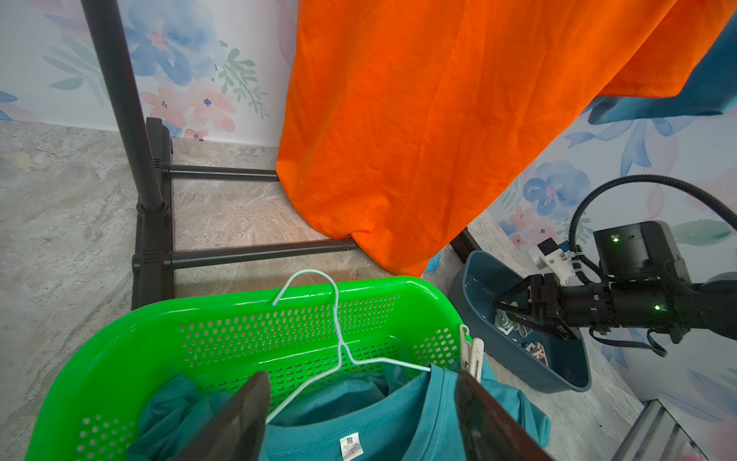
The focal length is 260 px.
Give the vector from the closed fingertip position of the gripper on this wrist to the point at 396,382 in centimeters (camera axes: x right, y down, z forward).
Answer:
(3.8, 10.6, 19.6)

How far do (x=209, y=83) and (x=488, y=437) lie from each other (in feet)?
1.91

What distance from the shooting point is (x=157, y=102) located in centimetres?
44.7

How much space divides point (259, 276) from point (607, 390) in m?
0.69

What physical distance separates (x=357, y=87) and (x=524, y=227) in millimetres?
650

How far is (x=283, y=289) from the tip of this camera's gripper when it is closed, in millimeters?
183

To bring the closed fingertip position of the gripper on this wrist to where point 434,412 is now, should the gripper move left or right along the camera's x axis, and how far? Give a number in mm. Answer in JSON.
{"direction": "right", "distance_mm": 70}

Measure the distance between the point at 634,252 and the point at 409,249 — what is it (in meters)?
0.27

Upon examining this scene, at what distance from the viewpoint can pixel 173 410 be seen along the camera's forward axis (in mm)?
232

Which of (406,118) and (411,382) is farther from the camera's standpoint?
(406,118)

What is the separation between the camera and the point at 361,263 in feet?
1.51

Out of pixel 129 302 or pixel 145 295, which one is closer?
pixel 145 295

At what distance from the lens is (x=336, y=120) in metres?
0.36

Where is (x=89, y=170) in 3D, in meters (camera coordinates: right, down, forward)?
(-0.392, -0.086, 0.368)

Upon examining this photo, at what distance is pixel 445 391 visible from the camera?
264mm

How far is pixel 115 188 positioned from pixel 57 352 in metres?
0.22

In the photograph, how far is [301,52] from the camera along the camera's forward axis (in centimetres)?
35.5

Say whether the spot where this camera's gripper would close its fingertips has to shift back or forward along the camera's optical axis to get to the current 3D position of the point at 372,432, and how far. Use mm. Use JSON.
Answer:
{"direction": "forward", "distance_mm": 158}

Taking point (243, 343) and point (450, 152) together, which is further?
point (450, 152)

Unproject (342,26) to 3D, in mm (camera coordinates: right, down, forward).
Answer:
(-26, -248, 327)

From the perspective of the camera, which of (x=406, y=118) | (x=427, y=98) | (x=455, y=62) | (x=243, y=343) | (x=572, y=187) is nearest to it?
(x=243, y=343)

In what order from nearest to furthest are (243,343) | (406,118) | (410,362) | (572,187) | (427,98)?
(243,343)
(427,98)
(406,118)
(410,362)
(572,187)

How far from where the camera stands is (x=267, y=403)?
9.2cm

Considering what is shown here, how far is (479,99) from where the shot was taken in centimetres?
29.5

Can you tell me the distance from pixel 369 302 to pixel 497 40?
305 mm

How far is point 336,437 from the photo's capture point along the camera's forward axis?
0.24 metres

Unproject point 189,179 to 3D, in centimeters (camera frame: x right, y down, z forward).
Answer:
(-28.2, -8.4, 41.7)
